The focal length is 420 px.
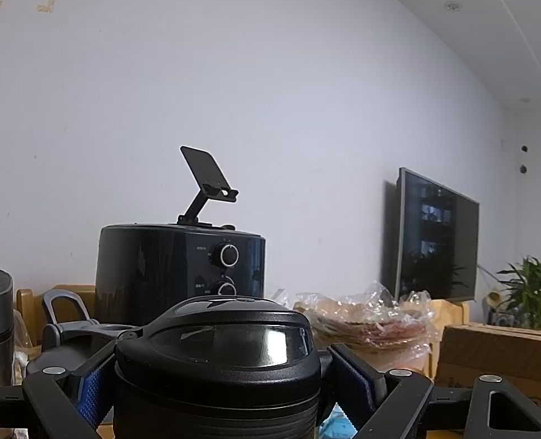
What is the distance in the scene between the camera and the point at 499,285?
266.8cm

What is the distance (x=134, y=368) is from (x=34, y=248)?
2.818 feet

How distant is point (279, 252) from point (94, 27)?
85.1 centimetres

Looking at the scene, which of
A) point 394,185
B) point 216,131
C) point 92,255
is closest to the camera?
point 92,255

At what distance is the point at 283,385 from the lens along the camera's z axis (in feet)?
0.32

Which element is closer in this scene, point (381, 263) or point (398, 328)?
point (398, 328)

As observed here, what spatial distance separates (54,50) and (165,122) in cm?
34.6

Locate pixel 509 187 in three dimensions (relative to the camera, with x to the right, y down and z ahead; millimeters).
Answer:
(1977, -298, 3013)

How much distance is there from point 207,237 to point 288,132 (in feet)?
2.69

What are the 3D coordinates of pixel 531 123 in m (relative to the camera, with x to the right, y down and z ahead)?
(2.206, -0.844, 2.931)

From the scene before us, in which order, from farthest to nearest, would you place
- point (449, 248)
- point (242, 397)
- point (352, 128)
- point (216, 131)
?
point (449, 248) > point (352, 128) > point (216, 131) > point (242, 397)

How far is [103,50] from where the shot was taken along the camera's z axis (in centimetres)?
91.8

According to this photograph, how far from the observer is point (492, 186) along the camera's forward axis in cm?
267.6

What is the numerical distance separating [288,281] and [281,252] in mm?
103

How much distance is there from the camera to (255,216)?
1.24m

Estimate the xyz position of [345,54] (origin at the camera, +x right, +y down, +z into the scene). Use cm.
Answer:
(30.9, -66.0, 154.9)

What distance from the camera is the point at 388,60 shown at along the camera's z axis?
1765 mm

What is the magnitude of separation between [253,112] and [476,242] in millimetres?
1619

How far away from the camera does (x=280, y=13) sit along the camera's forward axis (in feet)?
4.34

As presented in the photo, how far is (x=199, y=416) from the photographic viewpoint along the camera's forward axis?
0.307ft

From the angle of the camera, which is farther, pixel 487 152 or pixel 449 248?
pixel 487 152

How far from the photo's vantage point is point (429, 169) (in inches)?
78.05

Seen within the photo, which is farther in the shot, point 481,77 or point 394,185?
point 481,77
